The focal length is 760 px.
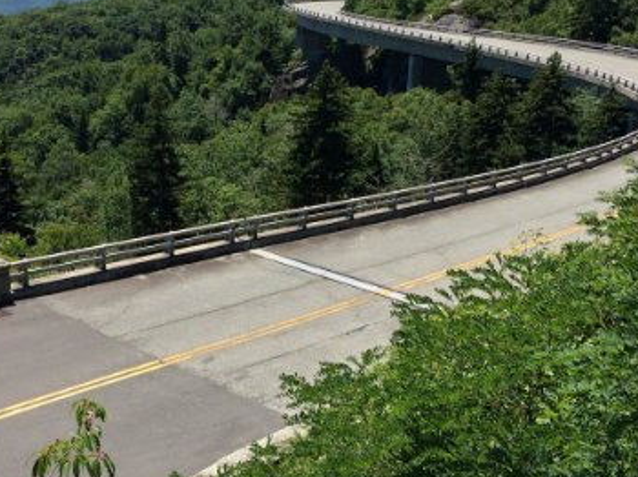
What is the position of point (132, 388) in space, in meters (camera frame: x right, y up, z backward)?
(-2.90, -2.31, -11.75)

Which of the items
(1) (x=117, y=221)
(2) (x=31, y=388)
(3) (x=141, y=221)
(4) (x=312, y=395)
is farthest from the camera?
(1) (x=117, y=221)

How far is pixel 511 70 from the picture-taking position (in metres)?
67.2

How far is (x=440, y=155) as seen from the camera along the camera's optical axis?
185ft

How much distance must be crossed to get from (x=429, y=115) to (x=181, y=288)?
54.3 m

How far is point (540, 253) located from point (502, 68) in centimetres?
6266

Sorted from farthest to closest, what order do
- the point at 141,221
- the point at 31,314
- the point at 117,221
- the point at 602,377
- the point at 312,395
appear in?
1. the point at 117,221
2. the point at 141,221
3. the point at 31,314
4. the point at 312,395
5. the point at 602,377

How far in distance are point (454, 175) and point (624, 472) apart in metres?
50.4

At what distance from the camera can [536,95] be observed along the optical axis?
49.3 m

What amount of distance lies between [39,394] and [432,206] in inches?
593

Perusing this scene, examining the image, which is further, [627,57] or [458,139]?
[627,57]

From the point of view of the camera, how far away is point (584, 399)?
553 centimetres

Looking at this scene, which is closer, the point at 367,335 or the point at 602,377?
the point at 602,377

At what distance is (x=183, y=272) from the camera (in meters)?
16.9

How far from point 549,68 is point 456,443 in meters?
48.0

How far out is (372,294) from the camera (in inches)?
645

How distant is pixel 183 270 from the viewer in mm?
17029

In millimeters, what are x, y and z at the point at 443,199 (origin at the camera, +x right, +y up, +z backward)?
(3966, 1276, -24263)

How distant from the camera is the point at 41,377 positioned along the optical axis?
1175 centimetres

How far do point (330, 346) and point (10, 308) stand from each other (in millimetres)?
6082

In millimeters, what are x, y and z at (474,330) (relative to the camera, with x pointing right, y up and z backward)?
(1450, -850, -7201)

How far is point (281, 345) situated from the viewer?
542 inches

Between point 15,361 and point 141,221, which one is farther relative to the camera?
point 141,221
